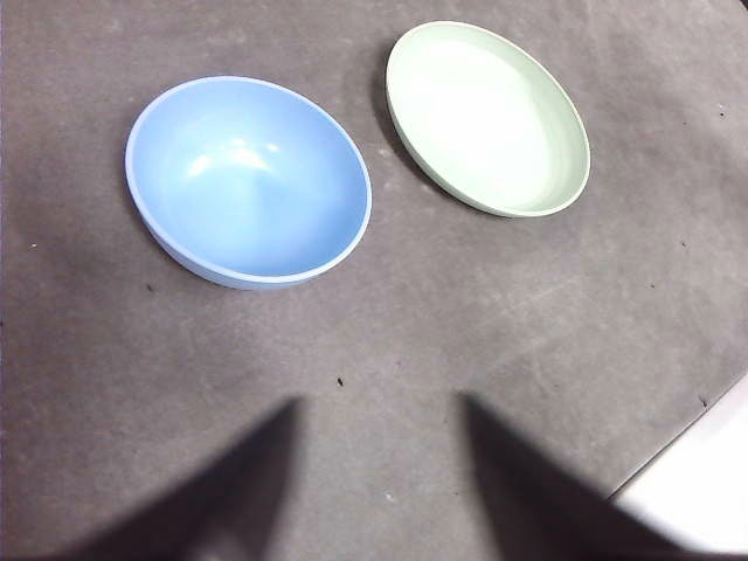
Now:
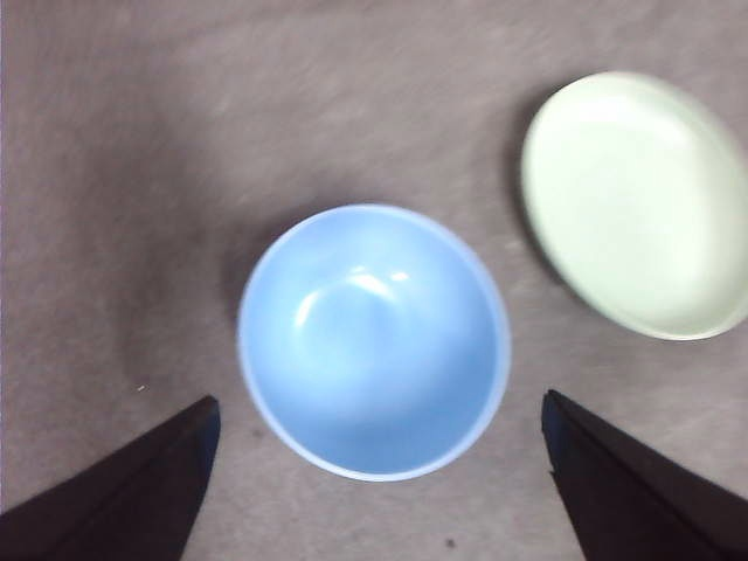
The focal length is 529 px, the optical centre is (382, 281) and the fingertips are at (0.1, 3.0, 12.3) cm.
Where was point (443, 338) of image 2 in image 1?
[318, 204]
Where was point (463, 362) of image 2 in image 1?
[336, 217]
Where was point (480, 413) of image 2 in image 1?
[350, 242]
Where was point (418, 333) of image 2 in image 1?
[296, 200]
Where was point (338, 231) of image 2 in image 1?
[217, 100]
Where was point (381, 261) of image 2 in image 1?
[259, 133]
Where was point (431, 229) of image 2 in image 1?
[302, 99]
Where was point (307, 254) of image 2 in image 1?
[189, 119]
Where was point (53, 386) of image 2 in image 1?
out of view
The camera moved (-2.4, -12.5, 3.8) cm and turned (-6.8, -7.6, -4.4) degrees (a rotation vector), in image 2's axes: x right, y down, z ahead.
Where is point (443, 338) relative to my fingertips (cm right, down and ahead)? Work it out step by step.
In image 1: (318, 204)
Lens distortion: small
With the camera's turn undone = (318, 204) rotated by (6.8, 7.6, 4.4) degrees = (396, 137)
Parallax in y = 137 − 338 = -201 px
Pixels from centre = 137 − 281 = -144 px
Depth = (focal length × move down − pixels from centre × move ahead) ÷ parallax = (529 × (-12.5) − (-144) × 3.8) ÷ (-201) = (-6612.5 − (-547.2)) ÷ (-201) = -6065.3 ÷ (-201) = 30.2 cm
Right of the camera = (x − centre x) × depth ÷ focal length = (443 − 382) × 30.2 ÷ 529 = 3.5 cm
Down from the camera = (y − centre y) × depth ÷ focal length = (338 − 281) × 30.2 ÷ 529 = 3.3 cm
Offset = (right, down, depth) − fingertips = (3.5, 3.3, 30.2) − (0.1, 3.0, 12.3) = (3.4, 0.3, 17.9) cm
Between the fingers? no
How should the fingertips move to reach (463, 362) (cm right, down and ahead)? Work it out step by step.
In image 1: (336, 217)
Lens distortion: small
With the camera's turn undone = (336, 217) rotated by (6.8, 7.6, 4.4) degrees = (414, 152)
Parallax in y = 152 − 362 = -210 px
Pixels from centre = 152 − 281 = -129 px
Depth = (focal length × move down − pixels from centre × move ahead) ÷ parallax = (529 × (-12.5) − (-129) × 3.8) ÷ (-210) = (-6612.5 − (-490.2)) ÷ (-210) = -6122.3 ÷ (-210) = 29.2 cm
Right of the camera = (x − centre x) × depth ÷ focal length = (463 − 382) × 29.2 ÷ 529 = 4.5 cm
Down from the camera = (y − centre y) × depth ÷ focal length = (362 − 281) × 29.2 ÷ 529 = 4.5 cm
Offset = (right, down, depth) − fingertips = (4.5, 4.5, 29.2) − (0.1, 3.0, 12.3) = (4.4, 1.5, 16.9) cm
Between the fingers? no
